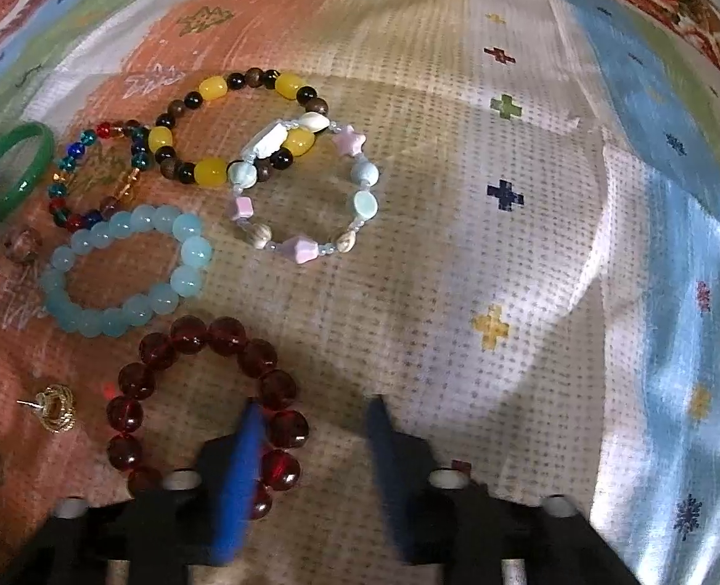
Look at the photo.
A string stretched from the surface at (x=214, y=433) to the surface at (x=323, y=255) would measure 3 in.
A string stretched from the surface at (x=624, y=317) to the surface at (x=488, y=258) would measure 3 in.
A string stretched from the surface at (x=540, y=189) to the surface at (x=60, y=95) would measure 11 in.
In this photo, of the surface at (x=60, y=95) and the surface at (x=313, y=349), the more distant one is the surface at (x=60, y=95).
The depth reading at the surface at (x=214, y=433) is 4 in.
